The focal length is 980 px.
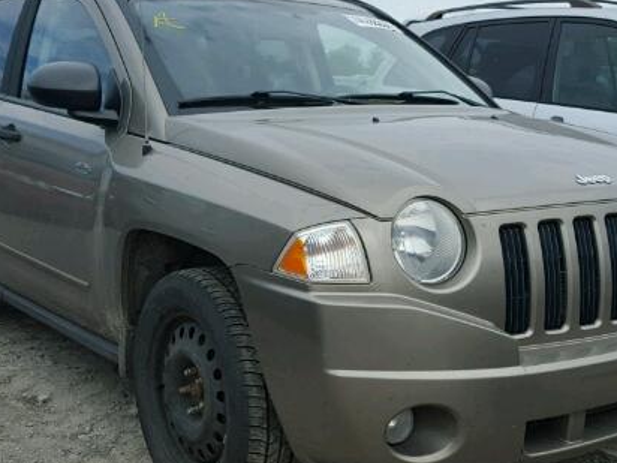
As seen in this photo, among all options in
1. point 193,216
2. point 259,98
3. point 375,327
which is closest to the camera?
point 375,327

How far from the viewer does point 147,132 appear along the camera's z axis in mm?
3346

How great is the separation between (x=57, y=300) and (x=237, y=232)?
4.67 feet

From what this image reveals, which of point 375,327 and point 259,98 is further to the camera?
point 259,98

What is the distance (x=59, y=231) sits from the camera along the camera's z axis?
148 inches

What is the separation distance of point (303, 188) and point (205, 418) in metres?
0.79

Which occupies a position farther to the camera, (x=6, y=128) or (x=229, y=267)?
(x=6, y=128)

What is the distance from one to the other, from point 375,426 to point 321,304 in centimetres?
35

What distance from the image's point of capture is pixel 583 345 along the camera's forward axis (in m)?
2.71

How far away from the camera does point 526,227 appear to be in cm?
266

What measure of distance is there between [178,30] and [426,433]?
182cm

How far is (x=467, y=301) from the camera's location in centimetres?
255

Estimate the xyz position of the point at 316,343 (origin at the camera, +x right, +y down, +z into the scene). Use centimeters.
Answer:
(2, 29, 253)

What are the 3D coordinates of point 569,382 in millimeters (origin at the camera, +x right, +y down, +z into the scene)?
(701, 406, 2609)

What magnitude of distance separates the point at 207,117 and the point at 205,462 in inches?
44.5

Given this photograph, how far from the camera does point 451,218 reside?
2.63 m

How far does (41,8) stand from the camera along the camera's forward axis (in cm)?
428

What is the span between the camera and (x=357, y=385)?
2514 mm

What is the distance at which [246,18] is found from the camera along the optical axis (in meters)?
3.89

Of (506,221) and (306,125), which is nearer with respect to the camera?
(506,221)

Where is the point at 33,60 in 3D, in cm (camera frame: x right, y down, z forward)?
(-119, -74, 427)

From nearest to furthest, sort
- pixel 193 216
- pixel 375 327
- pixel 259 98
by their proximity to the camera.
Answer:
pixel 375 327
pixel 193 216
pixel 259 98

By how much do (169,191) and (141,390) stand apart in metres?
0.69
